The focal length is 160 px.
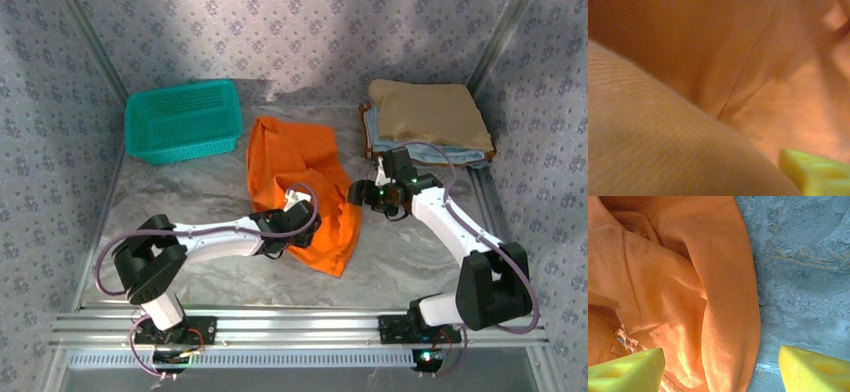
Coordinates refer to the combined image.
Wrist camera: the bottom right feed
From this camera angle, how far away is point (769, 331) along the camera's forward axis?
0.182 m

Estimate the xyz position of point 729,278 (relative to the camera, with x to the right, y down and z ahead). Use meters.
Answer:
(0.011, -0.017, 0.169)

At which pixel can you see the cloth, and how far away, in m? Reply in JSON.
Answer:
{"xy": [690, 298], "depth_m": 0.203}

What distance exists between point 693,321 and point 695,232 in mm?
109

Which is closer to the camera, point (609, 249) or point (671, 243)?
point (609, 249)

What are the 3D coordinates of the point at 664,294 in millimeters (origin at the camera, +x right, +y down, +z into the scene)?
(-70, -1, 201)

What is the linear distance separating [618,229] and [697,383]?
21.7 cm

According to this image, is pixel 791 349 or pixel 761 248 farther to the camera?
pixel 761 248

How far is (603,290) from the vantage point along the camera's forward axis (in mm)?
188

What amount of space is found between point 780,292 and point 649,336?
0.633 ft

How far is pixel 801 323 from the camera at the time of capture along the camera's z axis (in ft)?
0.551

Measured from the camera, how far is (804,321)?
0.167 metres

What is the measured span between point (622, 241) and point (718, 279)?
11.5 centimetres

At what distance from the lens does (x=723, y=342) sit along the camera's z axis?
0.542 ft

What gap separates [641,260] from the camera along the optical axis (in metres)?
0.181

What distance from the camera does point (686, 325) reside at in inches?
8.02

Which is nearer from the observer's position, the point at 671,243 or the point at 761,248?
the point at 761,248

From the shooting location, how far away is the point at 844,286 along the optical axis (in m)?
0.150
